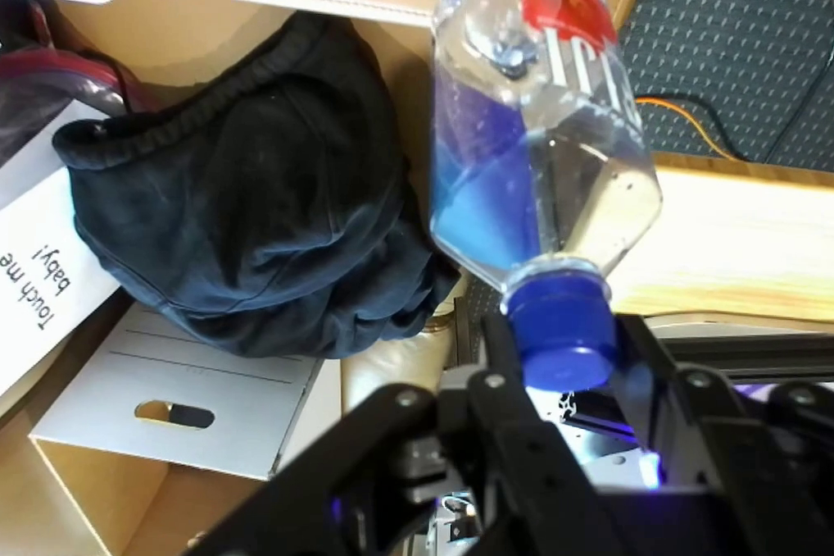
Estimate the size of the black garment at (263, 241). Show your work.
Actual span ≈ 33.0 cm
Edges: (204, 86), (307, 356)
Apparent span = sqrt((307 - 204)^2 + (356 - 86)^2) = 289 px
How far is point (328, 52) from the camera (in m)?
0.532
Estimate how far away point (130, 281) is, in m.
0.645
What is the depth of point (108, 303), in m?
0.880
